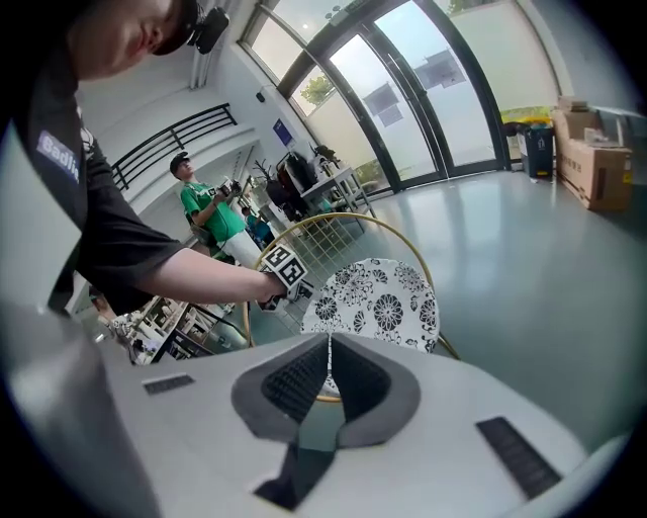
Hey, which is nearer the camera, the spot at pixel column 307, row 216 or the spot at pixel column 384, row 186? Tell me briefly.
The spot at pixel column 384, row 186, I think.
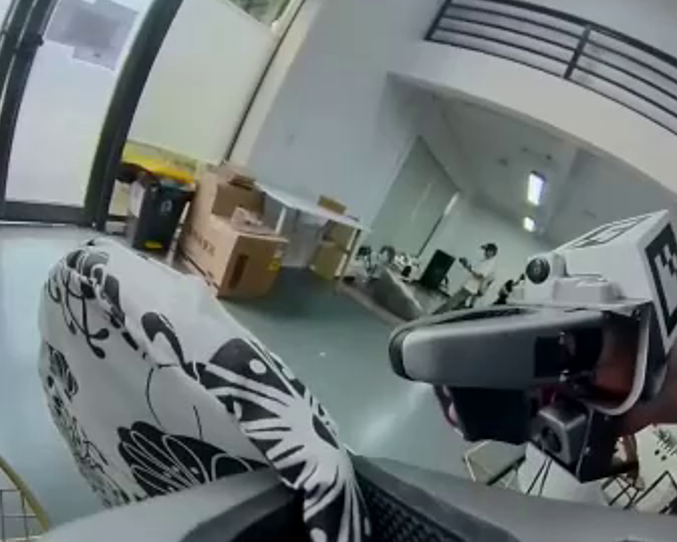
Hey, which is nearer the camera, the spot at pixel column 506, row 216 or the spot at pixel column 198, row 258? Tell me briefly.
The spot at pixel column 198, row 258, I think.
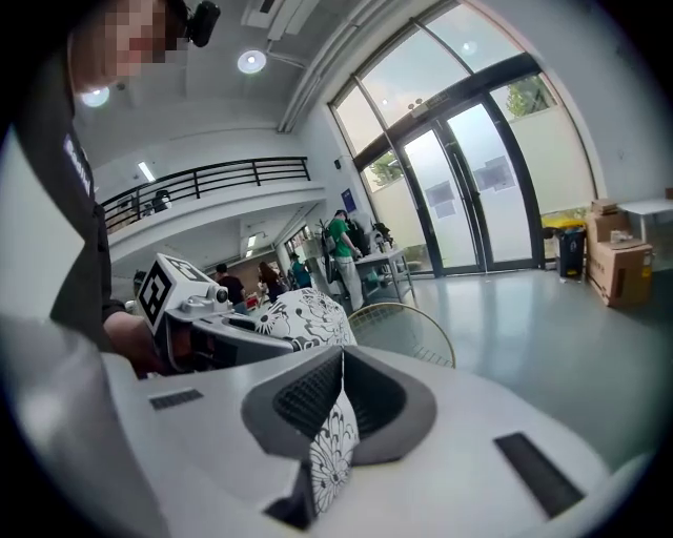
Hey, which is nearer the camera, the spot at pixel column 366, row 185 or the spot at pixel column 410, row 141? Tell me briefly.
The spot at pixel column 410, row 141, I think.
